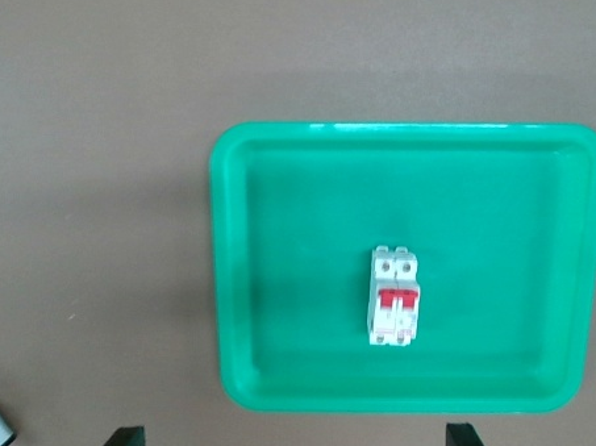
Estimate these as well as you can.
Tell me if the breaker seen at (395, 291) would slide into a 6 cm opening without touching the sides. Yes.
what depth is the green tray at
A rough figure will do. 45 cm.
How far is the green tray seen at (497, 205) located from the breaker seen at (395, 291)? A rough figure will do. 13 cm.
